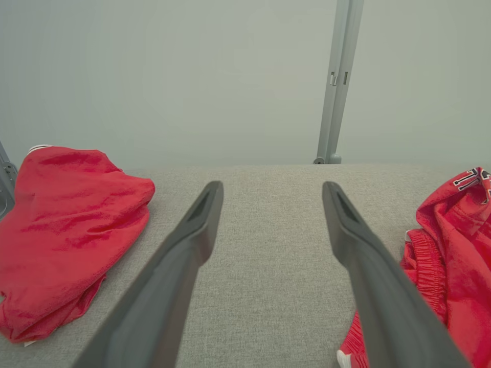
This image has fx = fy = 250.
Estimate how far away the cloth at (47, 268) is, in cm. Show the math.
Actual size ≈ 22.5 cm
Endpoints: (12, 341), (103, 153)
Apparent size = √((103 - 12)² + (341 - 153)²) = 209 px
Distance from the camera = focal length · actual size / apparent size = 250 · 22.5 / 209 = 26.9 cm
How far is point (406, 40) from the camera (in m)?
0.67
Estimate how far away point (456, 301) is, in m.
0.21
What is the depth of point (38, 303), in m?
0.19
